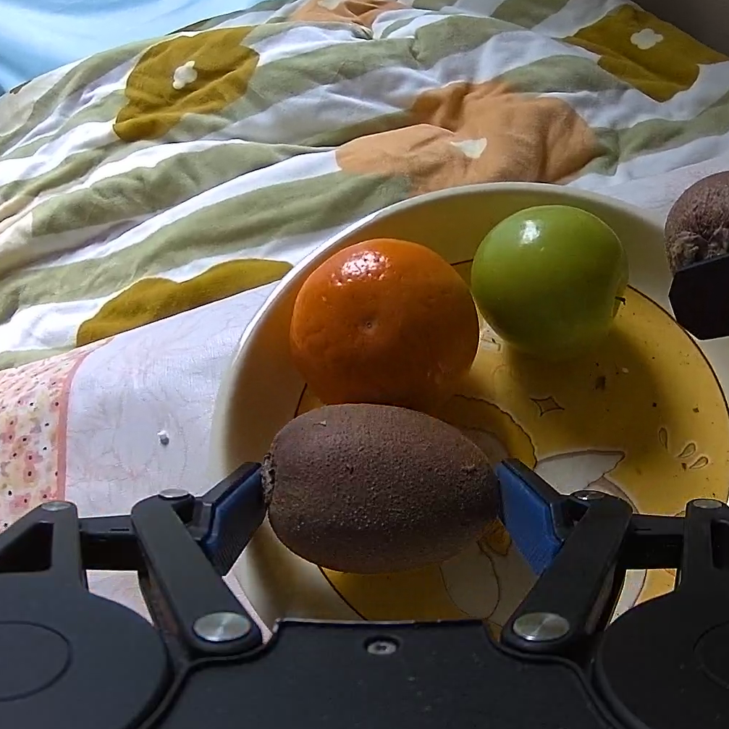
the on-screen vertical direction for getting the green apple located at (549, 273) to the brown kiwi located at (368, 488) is down
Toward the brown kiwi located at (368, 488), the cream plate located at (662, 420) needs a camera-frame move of 4.1 inches left, 0.3 inches down and 1.9 inches back.
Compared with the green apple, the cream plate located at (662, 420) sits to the right in the photo.
